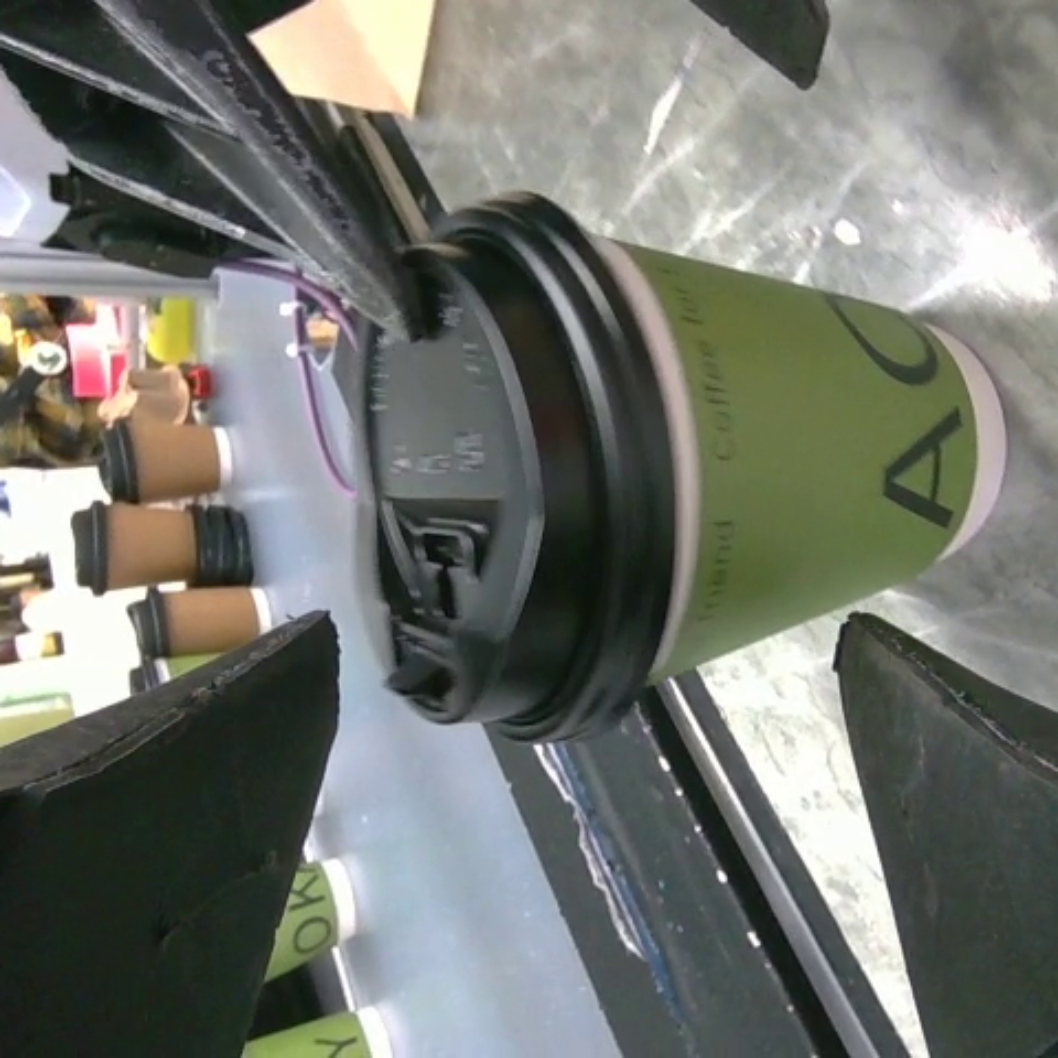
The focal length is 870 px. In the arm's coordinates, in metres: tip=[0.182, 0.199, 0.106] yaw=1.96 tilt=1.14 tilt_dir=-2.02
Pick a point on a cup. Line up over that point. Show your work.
Cup: pixel (644, 461)
Spot straight below the gripper: (589, 631)
Gap right in the image: about 0.028 m
Gap up in the image: about 0.031 m
Image right, in the arm's axes = (cos(yaw), sin(yaw)) = (cos(1.96), sin(1.96)) = (-0.379, 0.925)
Image up, in the arm's axes = (-sin(yaw), cos(yaw)) = (-0.925, -0.379)
Move = gap right * image right + gap up * image up = 0.028 * (-0.379, 0.925) + 0.031 * (-0.925, -0.379) = (-0.039, 0.014) m
New position = tip + move = (0.182, 0.199) + (-0.039, 0.014) = (0.143, 0.213) m
Distance to move = sqrt((-0.039)^2 + 0.014^2) = 0.041 m
Lined up before moving (within 0.02 m)? 0.041 >= 0.02, so no
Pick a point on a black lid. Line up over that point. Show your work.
Black lid: pixel (512, 424)
Spot straight below the gripper: (589, 631)
Gap right in the image: about 0.017 m (measured parallel to the ground, though from here the point appears left of the landing spot)
Gap up in the image: about 0.036 m
Image right, in the arm's axes = (cos(yaw), sin(yaw)) = (cos(1.96), sin(1.96)) = (-0.379, 0.925)
Image up, in the arm's axes = (-sin(yaw), cos(yaw)) = (-0.925, -0.379)
Move = gap right * image right + gap up * image up = 0.017 * (-0.379, 0.925) + 0.036 * (-0.925, -0.379) = (-0.040, 0.002) m
New position = tip + move = (0.182, 0.199) + (-0.040, 0.002) = (0.142, 0.201) m
Distance to move = sqrt((-0.040)^2 + 0.002^2) = 0.040 m
Lined up before moving (within 0.02 m)? 0.040 >= 0.02, so no
